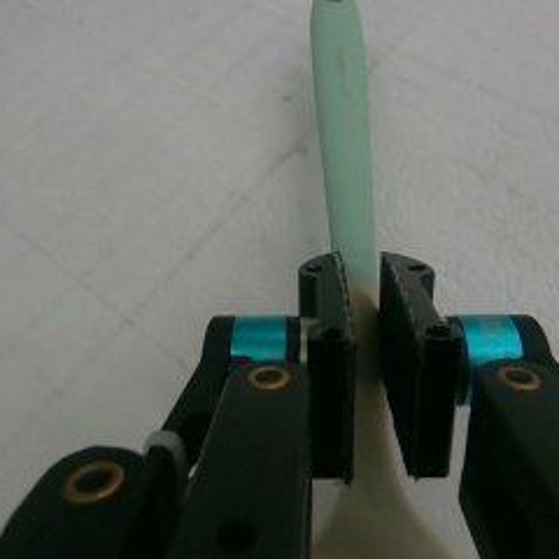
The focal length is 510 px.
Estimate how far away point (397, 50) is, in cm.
17.8
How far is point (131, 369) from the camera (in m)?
0.127
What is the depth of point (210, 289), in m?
0.136
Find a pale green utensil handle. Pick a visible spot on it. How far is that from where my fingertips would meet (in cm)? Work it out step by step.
Where the fingertips would meet: pixel (349, 308), depth ≈ 11.2 cm
Pale green utensil handle: pixel (338, 94), depth ≈ 15.9 cm
Forward = object depth - fingertip depth = 15.9 - 11.2 = 4.7 cm
Right of the fingertips ≈ 0.0 cm
Down from the fingertips ≈ -6.5 cm
Distance = √(forward² + right² + down²) = √(4.7² + 0.0² + (-6.5)²) = 8.0 cm
